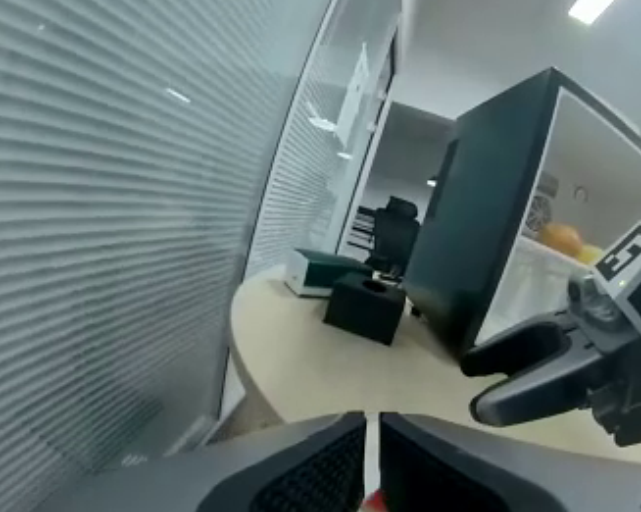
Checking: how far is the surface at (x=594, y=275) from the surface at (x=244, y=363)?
33.0 cm
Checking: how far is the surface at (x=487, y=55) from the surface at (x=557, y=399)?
363.6 cm
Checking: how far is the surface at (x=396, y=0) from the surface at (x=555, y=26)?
183.6 cm
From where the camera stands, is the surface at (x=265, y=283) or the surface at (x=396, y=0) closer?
The surface at (x=265, y=283)
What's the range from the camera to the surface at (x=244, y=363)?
29.5 cm
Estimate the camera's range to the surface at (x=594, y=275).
17.0 cm
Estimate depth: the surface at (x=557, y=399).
14.8 cm
